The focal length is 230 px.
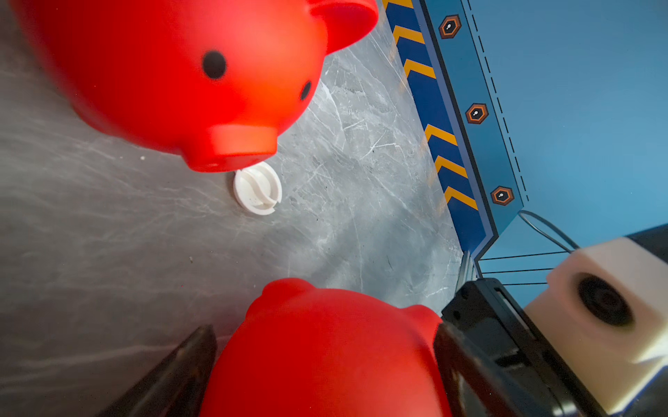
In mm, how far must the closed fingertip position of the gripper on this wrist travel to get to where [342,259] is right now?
124

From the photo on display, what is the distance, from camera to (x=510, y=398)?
0.201 feet

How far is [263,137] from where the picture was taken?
0.091 metres

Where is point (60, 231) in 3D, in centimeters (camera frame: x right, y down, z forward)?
(-10.3, 1.0, 9.0)

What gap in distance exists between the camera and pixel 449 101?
0.581 meters

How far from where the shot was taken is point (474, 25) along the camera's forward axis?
519 millimetres

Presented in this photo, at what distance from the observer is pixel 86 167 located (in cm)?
9.9

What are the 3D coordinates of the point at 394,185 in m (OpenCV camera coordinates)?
(0.101, -0.028, 0.350)

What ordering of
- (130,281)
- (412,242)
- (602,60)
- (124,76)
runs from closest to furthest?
(124,76) < (130,281) < (412,242) < (602,60)

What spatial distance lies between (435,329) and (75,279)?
149mm

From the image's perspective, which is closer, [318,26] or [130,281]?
[318,26]

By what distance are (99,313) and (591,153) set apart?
0.755 metres

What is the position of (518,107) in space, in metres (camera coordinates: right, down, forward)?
(0.426, -0.202, 0.519)

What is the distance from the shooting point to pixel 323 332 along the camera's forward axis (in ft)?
0.258

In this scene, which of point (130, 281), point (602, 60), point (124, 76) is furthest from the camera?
point (602, 60)

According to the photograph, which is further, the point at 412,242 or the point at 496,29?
the point at 496,29

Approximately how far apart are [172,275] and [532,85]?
0.696m

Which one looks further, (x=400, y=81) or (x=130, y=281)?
(x=400, y=81)

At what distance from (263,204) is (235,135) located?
3.30 inches

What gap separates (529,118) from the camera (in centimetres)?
51.3

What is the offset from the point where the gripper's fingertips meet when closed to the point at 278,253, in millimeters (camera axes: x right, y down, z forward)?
(-34, -19, 70)

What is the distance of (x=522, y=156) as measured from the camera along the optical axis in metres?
0.537

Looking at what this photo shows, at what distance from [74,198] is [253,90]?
0.088 metres

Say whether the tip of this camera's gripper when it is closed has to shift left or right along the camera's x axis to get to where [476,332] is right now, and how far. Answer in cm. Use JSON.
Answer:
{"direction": "right", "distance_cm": 9.1}

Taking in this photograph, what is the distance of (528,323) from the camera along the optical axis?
150 mm

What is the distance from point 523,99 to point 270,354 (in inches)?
26.69

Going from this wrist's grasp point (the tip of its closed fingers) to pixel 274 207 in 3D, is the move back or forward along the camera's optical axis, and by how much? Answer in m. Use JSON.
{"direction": "forward", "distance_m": 0.076}
